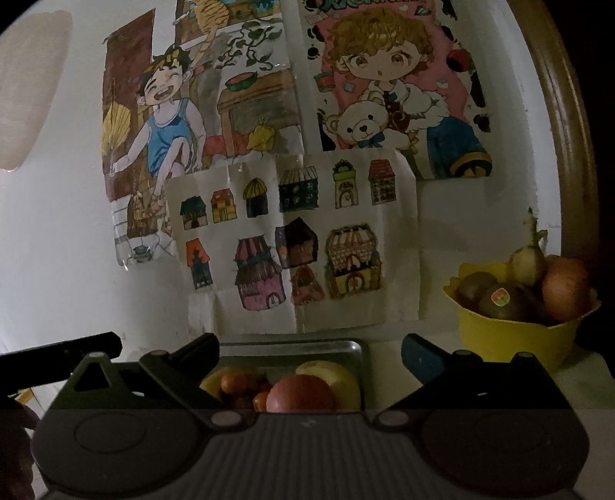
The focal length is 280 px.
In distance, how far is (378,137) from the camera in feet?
1.191

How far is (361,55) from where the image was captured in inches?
13.06

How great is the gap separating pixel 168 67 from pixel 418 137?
0.430m

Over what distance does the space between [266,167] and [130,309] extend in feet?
1.254

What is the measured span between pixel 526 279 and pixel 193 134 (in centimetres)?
48.7

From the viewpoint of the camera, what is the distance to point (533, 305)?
228mm

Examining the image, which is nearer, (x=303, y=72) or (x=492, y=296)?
(x=492, y=296)

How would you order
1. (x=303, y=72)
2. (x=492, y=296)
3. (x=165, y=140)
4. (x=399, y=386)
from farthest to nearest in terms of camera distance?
(x=165, y=140), (x=303, y=72), (x=399, y=386), (x=492, y=296)

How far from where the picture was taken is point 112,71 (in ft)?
1.187

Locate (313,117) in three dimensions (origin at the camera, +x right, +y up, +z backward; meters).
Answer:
(0.004, 0.210, -0.365)

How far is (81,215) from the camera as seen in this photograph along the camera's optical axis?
443 mm

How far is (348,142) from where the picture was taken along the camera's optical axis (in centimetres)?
37.0

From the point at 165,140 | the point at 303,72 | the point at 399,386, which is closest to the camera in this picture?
the point at 399,386

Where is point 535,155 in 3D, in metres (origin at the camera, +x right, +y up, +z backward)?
(0.365, 0.179, -0.330)

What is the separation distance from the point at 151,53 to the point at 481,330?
662mm

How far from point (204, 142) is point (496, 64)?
0.494 m

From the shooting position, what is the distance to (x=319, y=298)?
0.417 metres

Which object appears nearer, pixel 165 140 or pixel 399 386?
pixel 399 386

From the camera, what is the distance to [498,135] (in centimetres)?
33.7

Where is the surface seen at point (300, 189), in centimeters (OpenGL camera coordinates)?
(-1.5, 10.6, -39.1)

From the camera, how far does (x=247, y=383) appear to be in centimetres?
31.6

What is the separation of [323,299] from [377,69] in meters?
0.353

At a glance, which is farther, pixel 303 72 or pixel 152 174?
pixel 152 174
